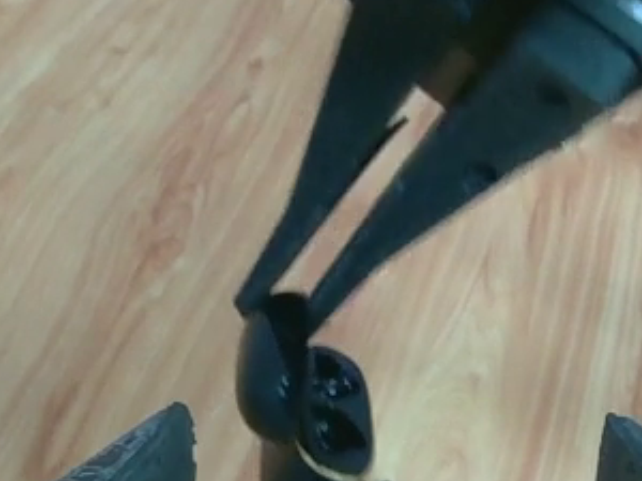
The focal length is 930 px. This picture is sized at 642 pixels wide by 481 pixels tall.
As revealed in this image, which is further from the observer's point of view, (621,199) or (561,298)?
(621,199)

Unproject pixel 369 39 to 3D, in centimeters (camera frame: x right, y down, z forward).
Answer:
(1.0, -4.1, 19.3)

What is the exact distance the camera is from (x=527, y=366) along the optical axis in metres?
0.544

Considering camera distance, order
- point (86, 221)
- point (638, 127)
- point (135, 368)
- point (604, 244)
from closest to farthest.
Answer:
point (135, 368) → point (86, 221) → point (604, 244) → point (638, 127)

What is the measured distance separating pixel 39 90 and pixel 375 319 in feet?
0.762

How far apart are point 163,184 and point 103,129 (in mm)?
48

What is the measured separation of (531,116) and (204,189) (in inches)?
14.89

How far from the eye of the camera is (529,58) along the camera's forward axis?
0.572 ft

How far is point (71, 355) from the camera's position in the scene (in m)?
0.479

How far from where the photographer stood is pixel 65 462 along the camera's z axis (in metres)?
0.452

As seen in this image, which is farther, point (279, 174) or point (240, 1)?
point (240, 1)

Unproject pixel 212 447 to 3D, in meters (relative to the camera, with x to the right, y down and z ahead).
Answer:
(-0.055, 0.107, 0.473)

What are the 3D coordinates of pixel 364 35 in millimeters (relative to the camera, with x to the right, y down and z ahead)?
(9, -42, 193)

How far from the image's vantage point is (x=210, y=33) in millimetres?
605

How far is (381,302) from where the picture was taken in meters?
0.540

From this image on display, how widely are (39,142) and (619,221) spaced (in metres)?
0.370

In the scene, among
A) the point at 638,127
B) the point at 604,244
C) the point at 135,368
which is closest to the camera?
the point at 135,368

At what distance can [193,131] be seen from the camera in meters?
0.565

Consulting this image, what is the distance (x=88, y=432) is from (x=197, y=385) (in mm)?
60

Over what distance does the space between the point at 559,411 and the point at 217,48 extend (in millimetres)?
309

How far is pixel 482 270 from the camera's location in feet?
1.870

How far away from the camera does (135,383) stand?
480 millimetres
